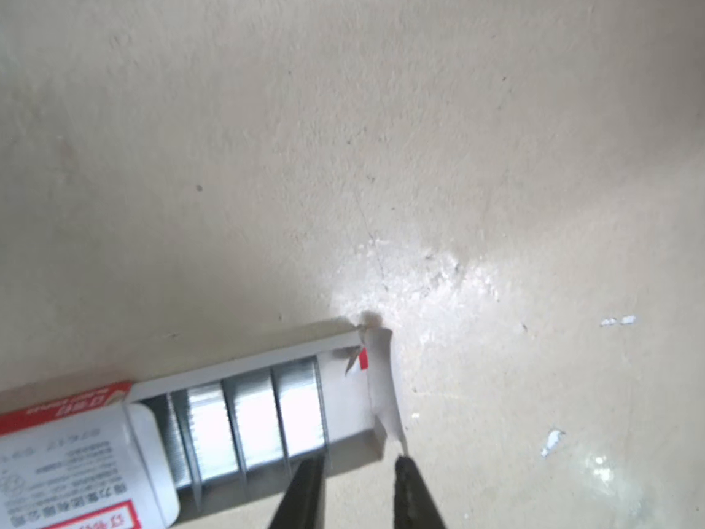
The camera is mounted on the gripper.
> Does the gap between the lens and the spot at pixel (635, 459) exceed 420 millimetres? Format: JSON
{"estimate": false}
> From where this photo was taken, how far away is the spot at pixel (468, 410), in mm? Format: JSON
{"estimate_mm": 145}
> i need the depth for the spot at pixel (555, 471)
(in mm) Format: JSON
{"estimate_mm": 165}
